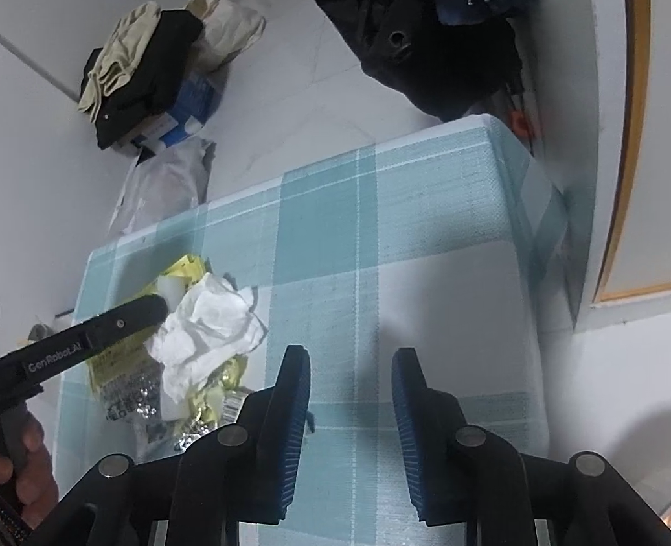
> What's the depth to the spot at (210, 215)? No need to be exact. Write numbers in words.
Three hundred two millimetres.
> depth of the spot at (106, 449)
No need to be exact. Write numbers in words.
Two hundred seventy-eight millimetres.
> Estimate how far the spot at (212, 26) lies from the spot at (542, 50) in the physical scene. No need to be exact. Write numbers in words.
One thousand three hundred ninety-six millimetres.
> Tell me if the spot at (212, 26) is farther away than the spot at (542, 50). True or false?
True.
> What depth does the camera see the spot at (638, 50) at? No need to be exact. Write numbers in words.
One hundred eleven millimetres.
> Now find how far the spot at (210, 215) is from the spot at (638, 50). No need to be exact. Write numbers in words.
Two hundred ninety-nine millimetres.
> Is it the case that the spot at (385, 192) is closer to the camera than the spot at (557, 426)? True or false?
True.
